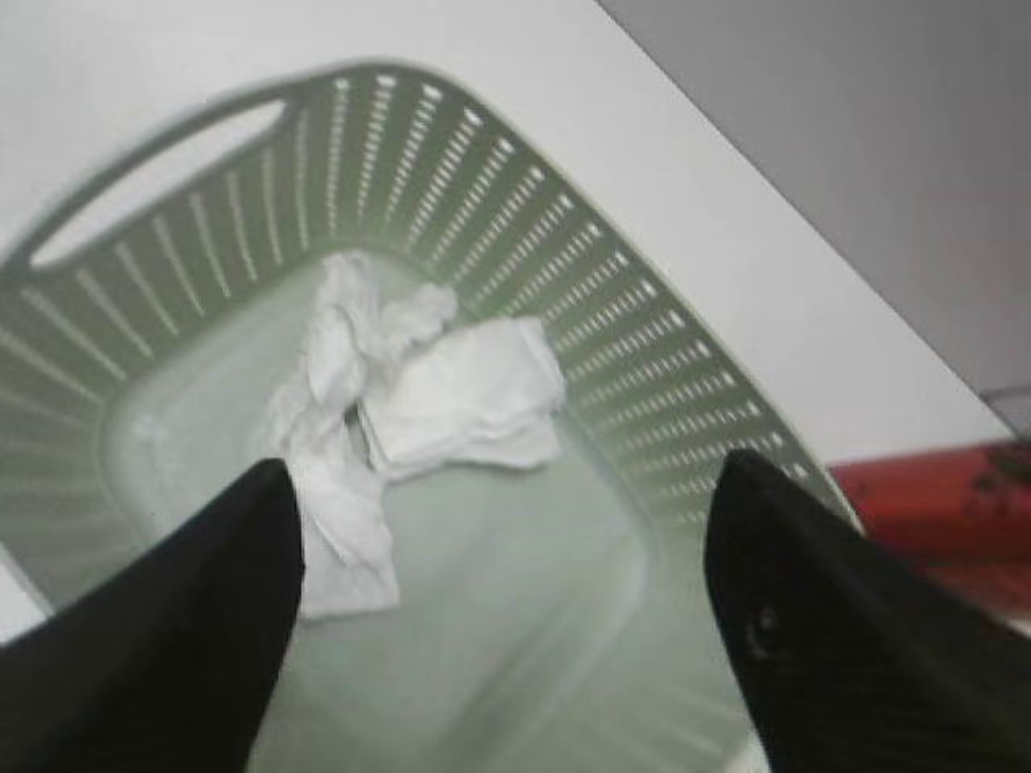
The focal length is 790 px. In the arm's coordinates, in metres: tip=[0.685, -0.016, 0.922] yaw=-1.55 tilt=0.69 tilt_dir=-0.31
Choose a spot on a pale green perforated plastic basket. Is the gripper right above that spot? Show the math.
Pale green perforated plastic basket: pixel (550, 643)
Where the gripper would land: (365, 531)
Offset right in the image ≈ 0.079 m
Offset up in the image ≈ -0.048 m
Image right, in the arm's axes = (cos(yaw), sin(yaw)) = (cos(-1.55), sin(-1.55)) = (0.021, -1.000)
Image up, in the arm's axes = (-sin(yaw), cos(yaw)) = (1.000, 0.021)
Move = offset right × image right + offset up × image up = 0.079 × (0.021, -1.000) + (-0.048) × (1.000, 0.021) = (-0.046, -0.080) m
Goal = tip + move = (0.685, -0.016) + (-0.046, -0.080) = (0.639, -0.096) m
Distance to move = √((-0.046)² + (-0.080)²) = 0.092 m
Lined up (within 0.02 m)? 0.092 ≥ 0.02, so no
